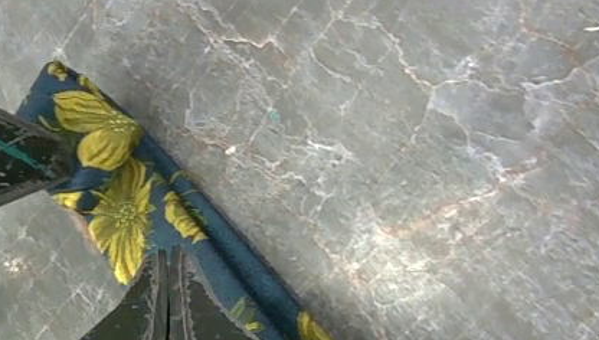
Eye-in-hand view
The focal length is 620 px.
The camera sees point <92, 275> at a depth of 9 inches.
Comparing point <205, 307> with point <375, 49>, the nearer to the camera is point <205, 307>.
The estimated depth of point <110, 260> from the camera is 8 inches.
Going straight from point <205, 307> to point <375, 49> covers 5 inches.
